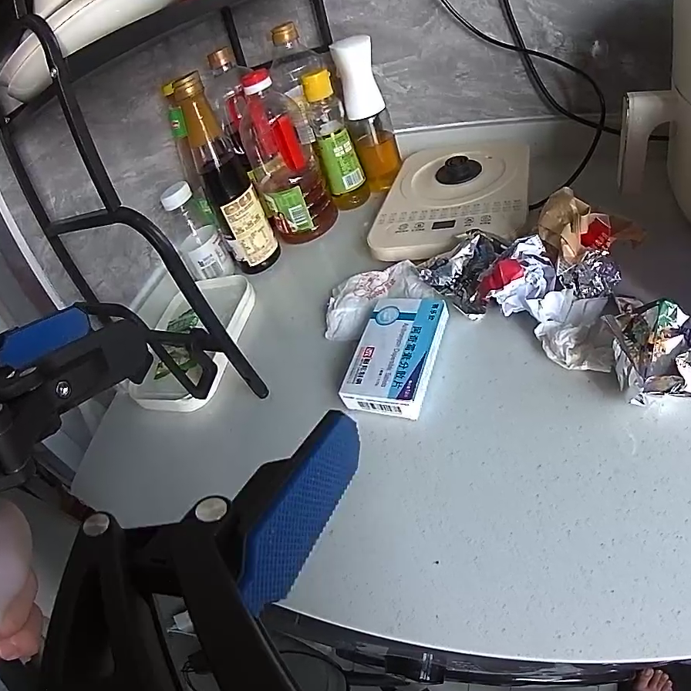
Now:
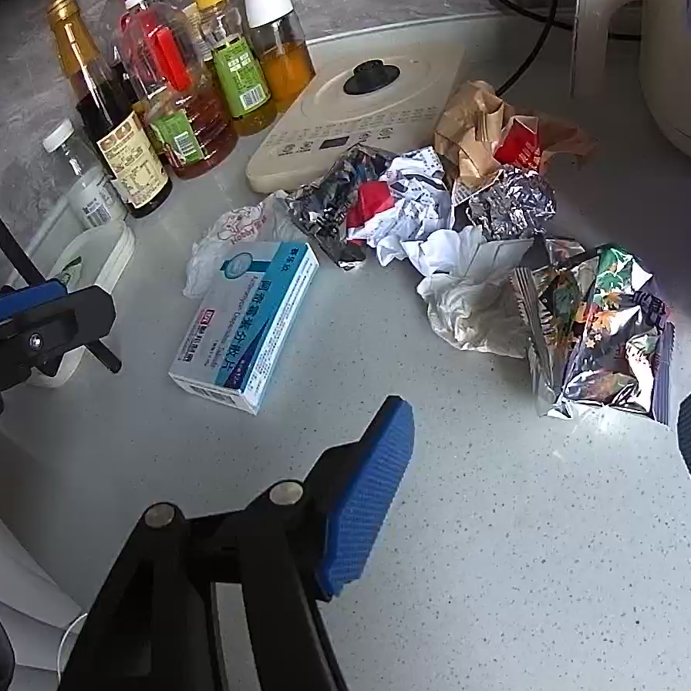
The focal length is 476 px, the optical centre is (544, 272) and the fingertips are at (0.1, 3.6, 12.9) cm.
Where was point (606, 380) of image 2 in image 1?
[662, 380]
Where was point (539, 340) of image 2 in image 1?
[628, 359]
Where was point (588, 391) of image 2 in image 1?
[652, 388]
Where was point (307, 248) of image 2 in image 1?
[444, 304]
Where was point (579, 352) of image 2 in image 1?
[651, 363]
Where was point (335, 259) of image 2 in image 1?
[464, 311]
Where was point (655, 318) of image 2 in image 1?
out of view
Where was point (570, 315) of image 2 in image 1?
[644, 341]
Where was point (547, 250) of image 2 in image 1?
[616, 304]
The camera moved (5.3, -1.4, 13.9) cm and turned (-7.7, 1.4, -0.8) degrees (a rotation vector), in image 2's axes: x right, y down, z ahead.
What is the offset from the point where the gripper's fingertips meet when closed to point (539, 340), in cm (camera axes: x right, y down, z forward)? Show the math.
In image 1: (628, 359)
Lens distortion: small
Without the rotation = (628, 359) rotated by (7.7, -1.4, 0.8) degrees = (614, 295)
Parallax in x = 614 - 539 = 75 px
Pixels from centre = 614 - 544 = 70 px
Depth = (focal length × move right - pixels from centre × move ahead) / parallax = (476 × 5.3 - 70 × 13.9) / 75 = (2522.8 - 973) / 75 = 1549.8 / 75 = 20.7 cm
Right of the camera = (x - centre x) × depth / focal length = (539 - 544) × 20.7 / 476 = -0.2 cm
Down from the camera = (y - centre y) × depth / focal length = (340 - 272) × 20.7 / 476 = 3.0 cm
From the fingertips = (right, down, depth) - fingertips = (-0.2, 3.0, 20.7) - (0.1, 3.6, 12.9) = (-0.3, -0.6, 7.8) cm
Is that point where the fingertips would close? no
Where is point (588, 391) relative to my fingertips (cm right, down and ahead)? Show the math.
In image 1: (652, 388)
Lens distortion: small
Without the rotation = (652, 388) rotated by (7.7, -1.4, 0.8) degrees = (636, 323)
Parallax in y = 323 - 391 = -68 px
Pixels from centre = 323 - 272 = 51 px
Depth = (focal length × move down - pixels from centre × move ahead) / parallax = (476 × (-1.4) - 51 × 13.9) / (-68) = (-666.4 - 708.9) / (-68) = -1375.3 / (-68) = 20.2 cm
Right of the camera = (x - centre x) × depth / focal length = (588 - 544) × 20.2 / 476 = 1.9 cm
Down from the camera = (y - centre y) × depth / focal length = (391 - 272) × 20.2 / 476 = 5.0 cm
From the fingertips = (right, down, depth) - fingertips = (1.9, 5.0, 20.2) - (0.1, 3.6, 12.9) = (1.8, 1.4, 7.3) cm
Is that point where the fingertips would close? no
